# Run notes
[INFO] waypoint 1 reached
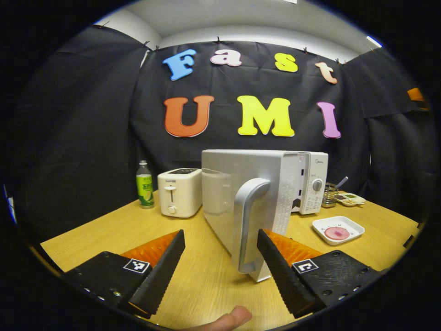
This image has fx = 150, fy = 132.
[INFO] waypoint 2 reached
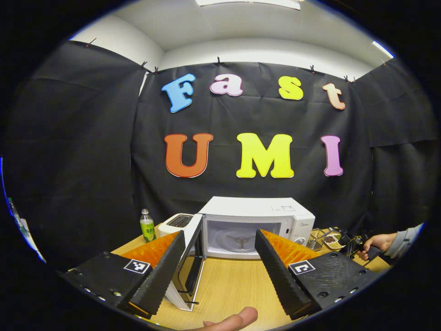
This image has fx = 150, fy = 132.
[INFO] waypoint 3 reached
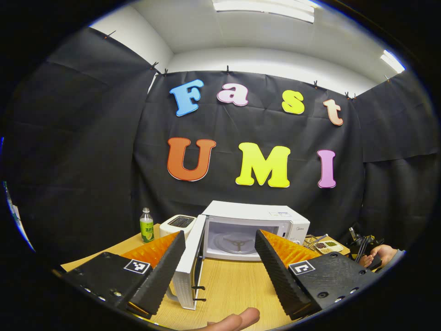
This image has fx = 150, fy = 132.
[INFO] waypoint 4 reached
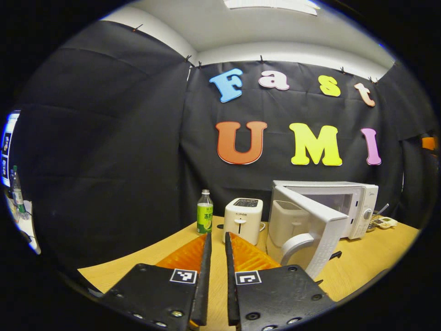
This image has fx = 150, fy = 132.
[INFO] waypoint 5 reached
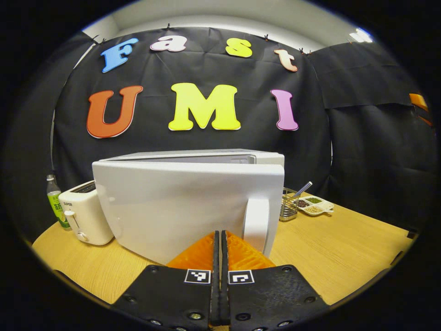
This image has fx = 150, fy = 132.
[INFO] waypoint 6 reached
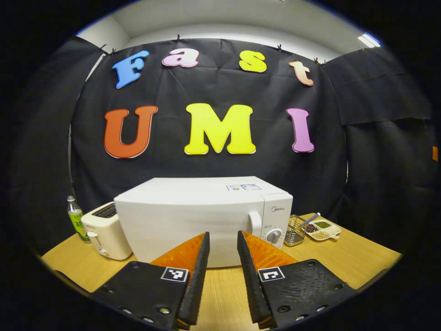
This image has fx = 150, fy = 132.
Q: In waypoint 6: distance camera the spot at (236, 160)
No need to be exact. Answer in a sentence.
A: Along the camera's viewing axis, the spot at (236, 160) is 67 cm out.
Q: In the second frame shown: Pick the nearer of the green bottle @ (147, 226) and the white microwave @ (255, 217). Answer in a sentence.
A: Looking at the green bottle @ (147, 226) and the white microwave @ (255, 217), the camera sits closer to the white microwave.
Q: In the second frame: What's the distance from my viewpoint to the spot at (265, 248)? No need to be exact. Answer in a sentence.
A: Looking through the camera, the spot at (265, 248) is about 11 cm away.
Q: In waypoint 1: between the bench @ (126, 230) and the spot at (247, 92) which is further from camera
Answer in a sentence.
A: Of the bench @ (126, 230) and the spot at (247, 92), the more remote from the camera is the spot at (247, 92).
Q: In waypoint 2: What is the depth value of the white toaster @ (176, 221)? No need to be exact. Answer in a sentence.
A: Along the camera's viewing axis, the white toaster @ (176, 221) is 53 cm out.
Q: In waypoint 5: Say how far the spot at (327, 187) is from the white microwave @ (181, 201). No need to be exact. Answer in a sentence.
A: The straight-line distance between the spot at (327, 187) and the white microwave @ (181, 201) is 110 cm.
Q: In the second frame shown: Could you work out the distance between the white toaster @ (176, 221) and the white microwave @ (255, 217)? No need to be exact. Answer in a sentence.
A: Taking depth into account, the white toaster @ (176, 221) and the white microwave @ (255, 217) are 31 cm apart.
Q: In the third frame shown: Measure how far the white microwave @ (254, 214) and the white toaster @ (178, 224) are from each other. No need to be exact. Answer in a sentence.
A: The 3D distance between the white microwave @ (254, 214) and the white toaster @ (178, 224) comes to 30 cm.
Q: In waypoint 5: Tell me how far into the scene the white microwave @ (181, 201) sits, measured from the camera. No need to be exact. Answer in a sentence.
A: The camera depth at the white microwave @ (181, 201) is 16 cm.
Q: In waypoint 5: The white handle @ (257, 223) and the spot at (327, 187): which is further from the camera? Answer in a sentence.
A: When the white handle @ (257, 223) and the spot at (327, 187) are compared by camera distance, the farther is the spot at (327, 187).
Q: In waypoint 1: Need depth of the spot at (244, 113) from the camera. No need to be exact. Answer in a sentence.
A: From the lens, the spot at (244, 113) is about 78 cm away.
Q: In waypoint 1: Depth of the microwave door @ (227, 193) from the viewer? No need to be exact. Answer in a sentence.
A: Along the camera's viewing axis, the microwave door @ (227, 193) is 25 cm out.
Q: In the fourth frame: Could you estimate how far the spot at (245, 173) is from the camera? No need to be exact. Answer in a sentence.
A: The depth of the spot at (245, 173) is 81 cm.
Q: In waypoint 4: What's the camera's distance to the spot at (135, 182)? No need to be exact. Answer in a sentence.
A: Seen from the camera, the spot at (135, 182) lies at a depth of 70 cm.
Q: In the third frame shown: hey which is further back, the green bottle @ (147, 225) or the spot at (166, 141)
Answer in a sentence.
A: Of the green bottle @ (147, 225) and the spot at (166, 141), the more distant from the viewpoint is the spot at (166, 141).
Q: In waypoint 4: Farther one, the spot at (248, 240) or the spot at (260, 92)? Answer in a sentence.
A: Between the spot at (248, 240) and the spot at (260, 92), the more distant from the lens is the spot at (260, 92).
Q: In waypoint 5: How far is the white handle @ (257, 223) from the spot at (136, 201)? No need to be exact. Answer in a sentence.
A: A string stretched from the white handle @ (257, 223) to the spot at (136, 201) would measure 16 cm.
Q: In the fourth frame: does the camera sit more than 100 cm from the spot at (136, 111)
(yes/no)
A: No.
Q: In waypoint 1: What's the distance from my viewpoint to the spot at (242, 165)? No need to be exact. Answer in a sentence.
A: From where the picture was taken, the spot at (242, 165) is about 20 cm away.
